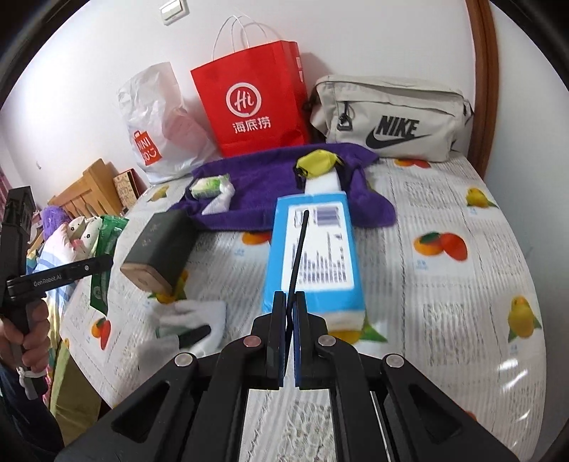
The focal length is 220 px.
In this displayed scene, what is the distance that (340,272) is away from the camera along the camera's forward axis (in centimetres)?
19.1

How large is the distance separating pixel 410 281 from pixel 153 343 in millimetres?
323

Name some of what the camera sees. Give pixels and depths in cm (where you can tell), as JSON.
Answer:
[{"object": "purple towel", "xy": [270, 177], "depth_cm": 42.6}, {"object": "thin black strip", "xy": [298, 256]}, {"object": "blue tissue pack", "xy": [316, 248], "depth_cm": 21.3}]

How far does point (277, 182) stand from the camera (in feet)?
1.350

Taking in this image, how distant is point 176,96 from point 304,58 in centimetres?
33.0

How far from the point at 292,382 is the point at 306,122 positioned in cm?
50.5

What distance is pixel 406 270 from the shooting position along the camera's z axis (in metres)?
0.238

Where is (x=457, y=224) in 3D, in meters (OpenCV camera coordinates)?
(0.259, -0.027, 0.264)

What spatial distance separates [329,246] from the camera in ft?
0.693

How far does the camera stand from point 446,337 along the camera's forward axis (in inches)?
6.72

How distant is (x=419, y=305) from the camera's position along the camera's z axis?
0.670 ft

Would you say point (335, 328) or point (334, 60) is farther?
point (334, 60)

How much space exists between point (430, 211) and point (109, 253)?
1.484 ft

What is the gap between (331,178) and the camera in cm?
31.0

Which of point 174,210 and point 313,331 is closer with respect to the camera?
point 313,331

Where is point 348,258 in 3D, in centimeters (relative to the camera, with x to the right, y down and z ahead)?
(5.5, 1.6, 19.9)

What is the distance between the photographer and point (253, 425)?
15.5 centimetres
